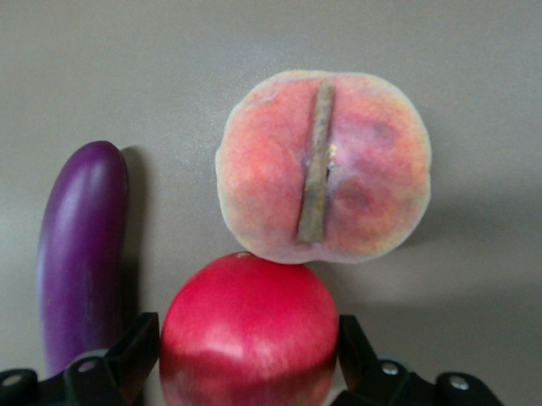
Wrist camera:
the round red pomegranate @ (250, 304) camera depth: 12 centimetres
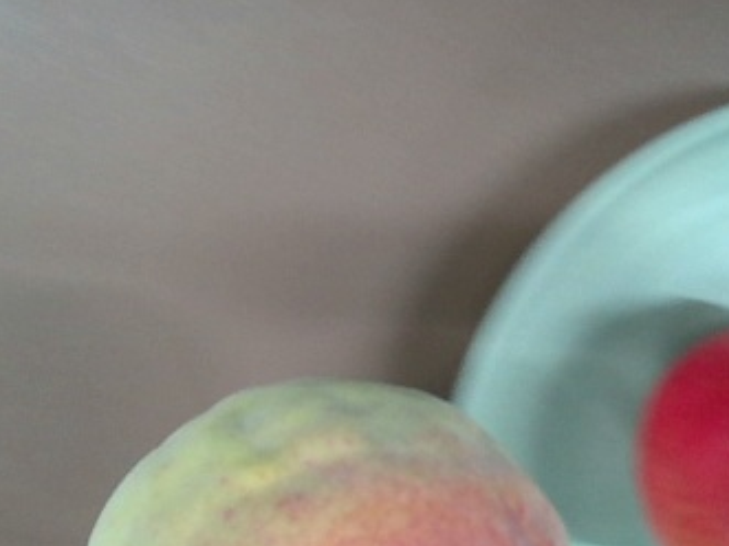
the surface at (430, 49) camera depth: 24 centimetres
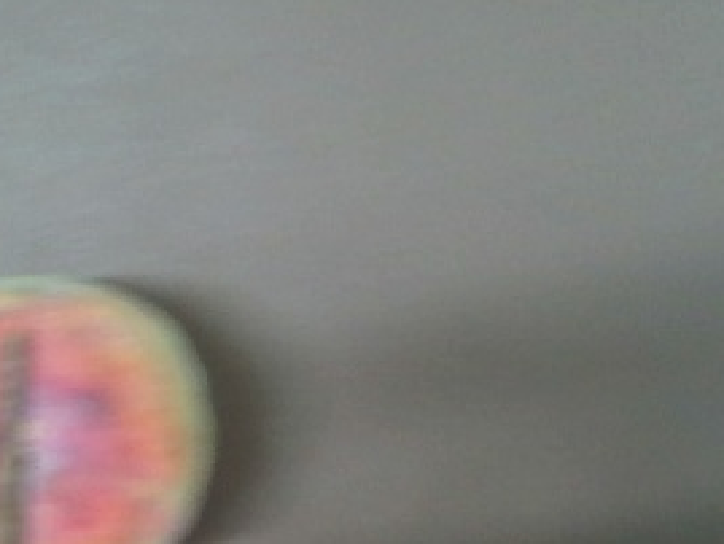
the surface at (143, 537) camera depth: 21 centimetres
